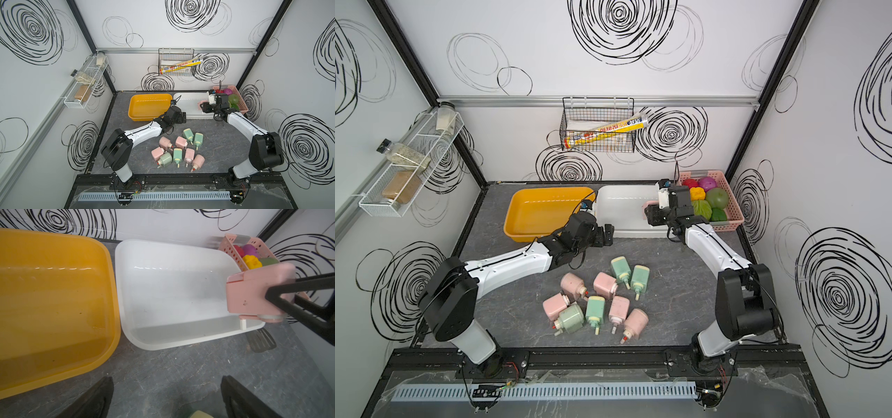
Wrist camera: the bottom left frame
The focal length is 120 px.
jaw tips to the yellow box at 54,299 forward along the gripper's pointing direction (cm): 16
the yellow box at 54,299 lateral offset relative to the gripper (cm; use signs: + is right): -23
